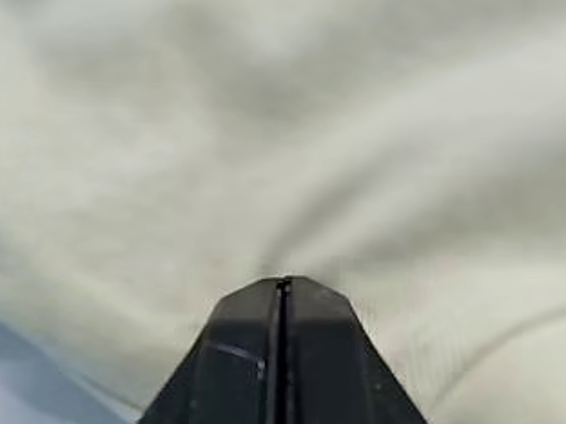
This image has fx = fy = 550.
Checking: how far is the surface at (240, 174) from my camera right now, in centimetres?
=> 10.1 centimetres
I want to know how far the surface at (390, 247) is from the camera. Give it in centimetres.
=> 9.5 centimetres
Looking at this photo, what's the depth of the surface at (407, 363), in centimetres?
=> 8.8 centimetres
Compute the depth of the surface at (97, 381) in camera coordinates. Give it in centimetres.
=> 8.8 centimetres
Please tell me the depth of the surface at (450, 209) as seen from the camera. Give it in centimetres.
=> 9.5 centimetres
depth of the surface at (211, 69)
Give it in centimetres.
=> 10.7 centimetres
